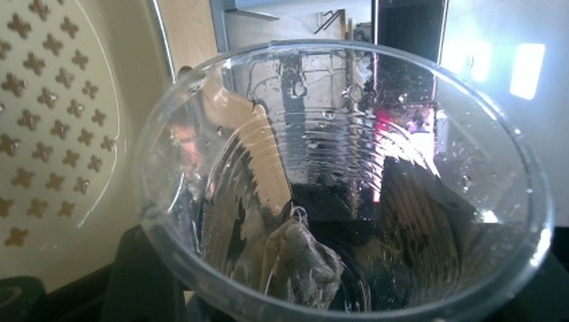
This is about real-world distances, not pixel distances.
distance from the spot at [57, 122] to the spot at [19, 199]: 3.1 cm
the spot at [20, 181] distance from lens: 10.4 cm
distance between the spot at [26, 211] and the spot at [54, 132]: 3.1 cm
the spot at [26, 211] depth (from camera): 10.6 cm
